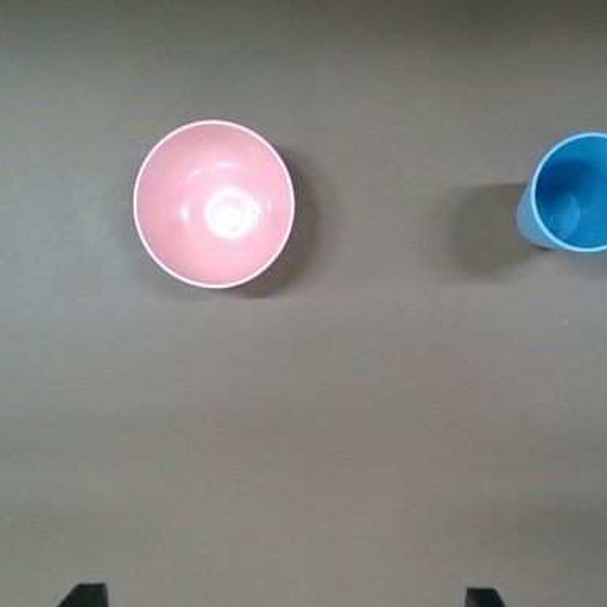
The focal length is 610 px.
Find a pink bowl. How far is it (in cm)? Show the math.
Pixel: (214, 189)
Opposite edges: (214, 121), (214, 286)
Span in pixels = 286 − 121 = 165 px
Physical span ≈ 13.5 cm
Distance from the camera = focal length × physical span ÷ span in pixels = 610 × 13.5 ÷ 165 = 49.9 cm
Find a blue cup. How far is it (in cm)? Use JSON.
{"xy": [585, 200], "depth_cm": 51.3}
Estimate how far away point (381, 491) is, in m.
0.57
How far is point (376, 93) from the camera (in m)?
0.53
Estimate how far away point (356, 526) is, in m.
0.58
